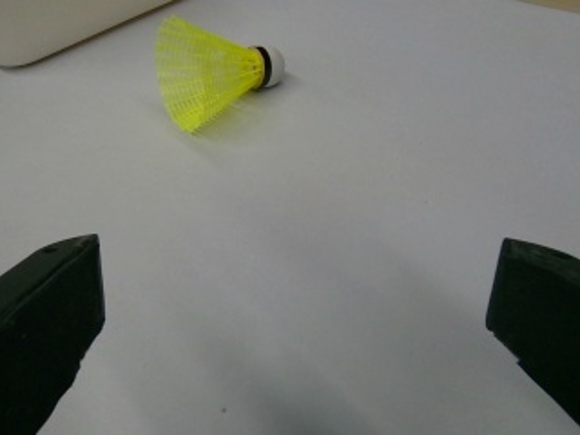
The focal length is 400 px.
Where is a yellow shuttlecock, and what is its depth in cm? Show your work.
Pixel: (211, 67)
Edge pixels: (195, 130), (224, 40)
Size in the image = √((224 - 195)² + (130 - 40)²) = 95 px
Real size ≈ 5.6 cm
Distance from the camera = focal length × real size / size in the image = 400 × 5.6 / 95 = 23.6 cm
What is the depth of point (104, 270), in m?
0.188
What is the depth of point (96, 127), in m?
0.264
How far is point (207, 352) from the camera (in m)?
0.155
